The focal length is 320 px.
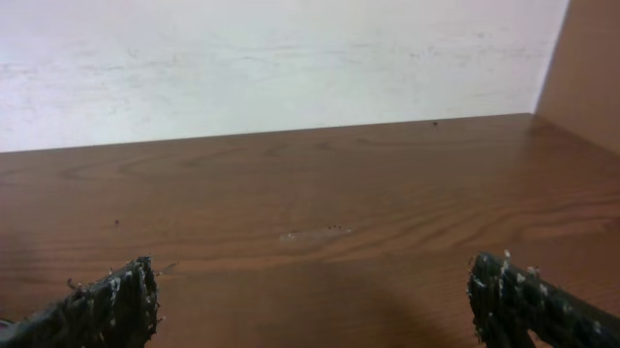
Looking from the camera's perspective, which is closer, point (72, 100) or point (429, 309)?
point (429, 309)

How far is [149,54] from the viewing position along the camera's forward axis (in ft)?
1.705

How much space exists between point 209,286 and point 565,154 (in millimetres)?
522

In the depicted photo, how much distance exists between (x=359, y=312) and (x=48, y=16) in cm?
60.8

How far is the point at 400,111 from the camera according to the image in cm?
61.0

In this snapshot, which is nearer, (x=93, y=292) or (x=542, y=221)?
(x=93, y=292)

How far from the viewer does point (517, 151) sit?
48.0 cm

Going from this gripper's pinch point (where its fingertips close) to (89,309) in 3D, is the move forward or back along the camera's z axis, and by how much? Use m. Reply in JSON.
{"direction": "back", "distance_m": 0.026}

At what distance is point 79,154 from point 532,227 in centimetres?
69.4

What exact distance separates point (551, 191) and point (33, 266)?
1.960ft

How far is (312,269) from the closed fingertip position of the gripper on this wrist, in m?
0.216

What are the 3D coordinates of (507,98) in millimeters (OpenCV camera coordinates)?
(396, -148, 617)

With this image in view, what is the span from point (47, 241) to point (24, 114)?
1.050 ft

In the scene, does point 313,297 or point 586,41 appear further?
point 586,41

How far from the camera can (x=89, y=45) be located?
19.85 inches

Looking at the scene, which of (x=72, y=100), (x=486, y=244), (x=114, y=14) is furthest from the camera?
(x=72, y=100)

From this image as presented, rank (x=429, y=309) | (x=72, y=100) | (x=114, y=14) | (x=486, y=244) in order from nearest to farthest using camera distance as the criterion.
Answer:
(x=429, y=309)
(x=486, y=244)
(x=114, y=14)
(x=72, y=100)

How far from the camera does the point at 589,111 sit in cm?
51.2

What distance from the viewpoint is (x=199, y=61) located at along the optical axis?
1.747 feet

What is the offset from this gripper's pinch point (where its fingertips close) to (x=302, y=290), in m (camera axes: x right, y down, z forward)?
(-0.004, 0.072, 0.188)

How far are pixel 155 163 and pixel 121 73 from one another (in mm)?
168

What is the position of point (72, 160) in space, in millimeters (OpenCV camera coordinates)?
(-408, -20, 540)

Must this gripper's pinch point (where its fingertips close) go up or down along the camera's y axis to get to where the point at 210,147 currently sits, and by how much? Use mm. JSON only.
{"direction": "up", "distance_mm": 79}

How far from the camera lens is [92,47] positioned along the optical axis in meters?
0.506

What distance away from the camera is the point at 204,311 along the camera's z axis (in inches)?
10.76

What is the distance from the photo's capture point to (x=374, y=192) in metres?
0.405

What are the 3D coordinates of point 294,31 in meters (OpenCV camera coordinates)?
(-0.020, -0.237, 0.524)
